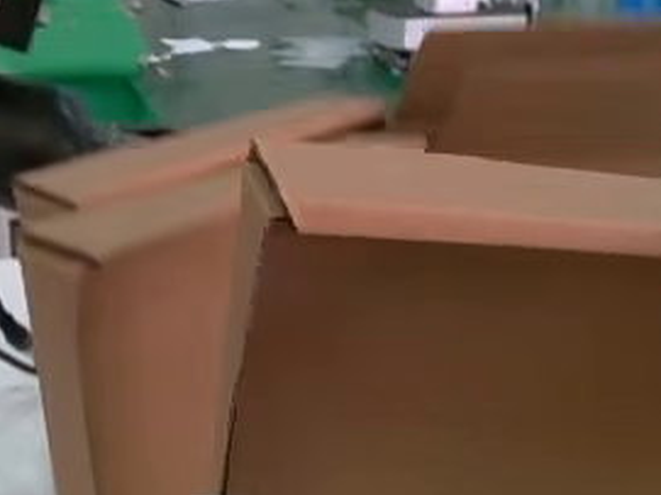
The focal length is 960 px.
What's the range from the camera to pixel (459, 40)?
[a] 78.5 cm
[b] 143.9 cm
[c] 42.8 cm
c
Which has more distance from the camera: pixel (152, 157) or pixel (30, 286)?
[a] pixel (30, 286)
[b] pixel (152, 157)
b
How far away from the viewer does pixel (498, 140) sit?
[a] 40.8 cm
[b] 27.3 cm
a
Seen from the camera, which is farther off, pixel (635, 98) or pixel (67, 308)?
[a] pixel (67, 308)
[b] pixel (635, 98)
b
